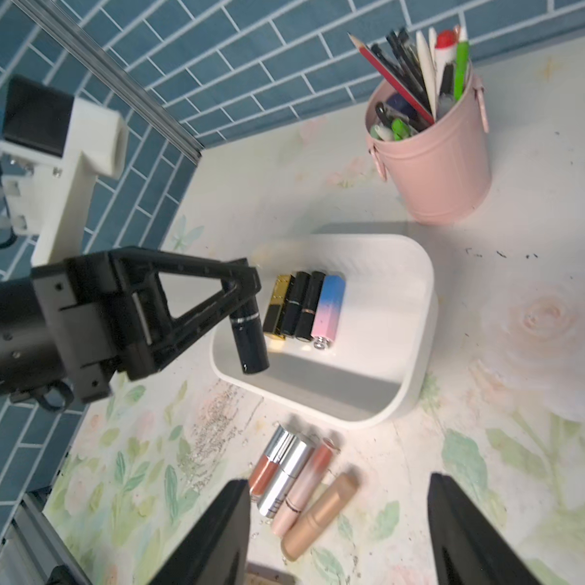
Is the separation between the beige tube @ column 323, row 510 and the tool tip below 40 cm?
Yes.
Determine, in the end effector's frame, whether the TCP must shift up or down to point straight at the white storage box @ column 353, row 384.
down
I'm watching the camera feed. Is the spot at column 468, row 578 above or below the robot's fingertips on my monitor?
Below.
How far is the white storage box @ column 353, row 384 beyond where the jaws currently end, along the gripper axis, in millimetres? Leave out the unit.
210
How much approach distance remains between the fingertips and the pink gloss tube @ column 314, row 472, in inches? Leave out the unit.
6.0
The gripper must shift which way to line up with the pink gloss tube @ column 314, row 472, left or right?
left
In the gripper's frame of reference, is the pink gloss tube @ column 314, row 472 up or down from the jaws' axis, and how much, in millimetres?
down 188
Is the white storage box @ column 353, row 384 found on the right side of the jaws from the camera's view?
Yes.
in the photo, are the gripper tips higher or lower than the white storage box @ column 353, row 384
Lower.
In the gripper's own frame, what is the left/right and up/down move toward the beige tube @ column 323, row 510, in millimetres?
left 7, then down 199
